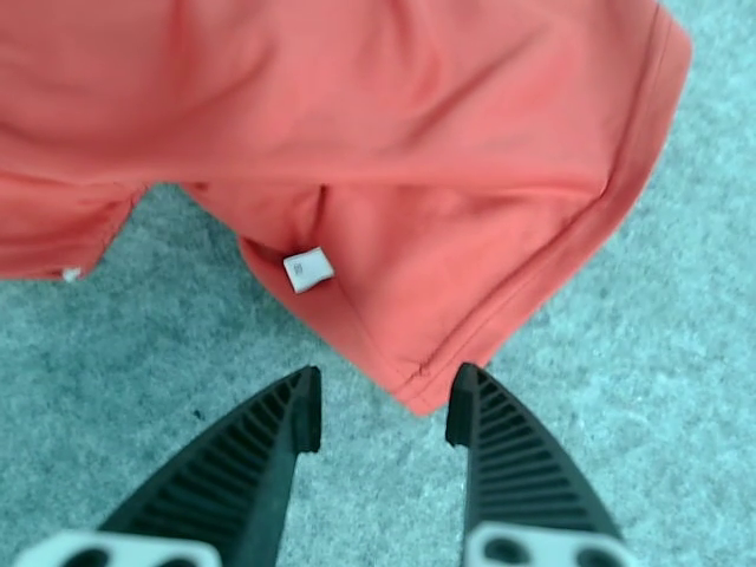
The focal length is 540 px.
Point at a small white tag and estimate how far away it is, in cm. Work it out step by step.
Pixel: (310, 269)
Edge pixels: (302, 253), (315, 284)
Apparent size = √((315 − 302)² + (284 − 253)²) = 34 px
Physical size ≈ 1.3 cm
Distance = focal length × physical size ÷ apparent size = 540 × 1.3 ÷ 34 = 20.6 cm
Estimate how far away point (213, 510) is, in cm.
8.4
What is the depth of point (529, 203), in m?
0.206
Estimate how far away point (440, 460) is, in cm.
20.0
